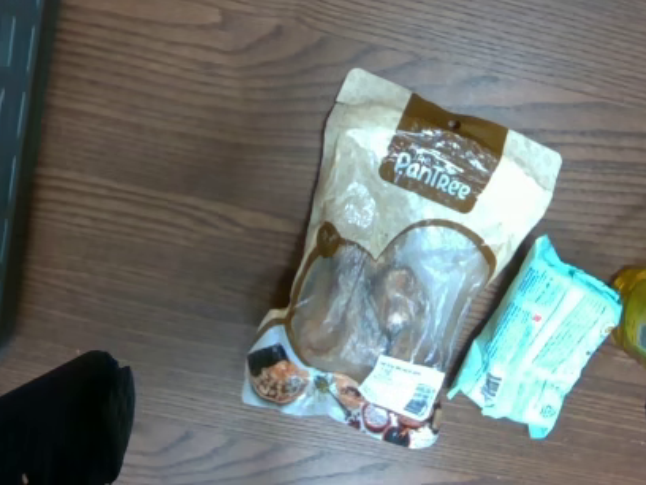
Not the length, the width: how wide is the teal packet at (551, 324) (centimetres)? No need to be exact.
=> Around 7 centimetres.
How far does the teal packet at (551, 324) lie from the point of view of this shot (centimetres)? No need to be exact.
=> Around 34 centimetres.
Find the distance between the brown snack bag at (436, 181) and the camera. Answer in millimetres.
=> Around 337 millimetres.
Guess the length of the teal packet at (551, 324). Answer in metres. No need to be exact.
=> Around 0.12 metres.
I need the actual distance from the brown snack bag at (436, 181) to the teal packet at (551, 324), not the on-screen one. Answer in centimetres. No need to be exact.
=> Around 12 centimetres.
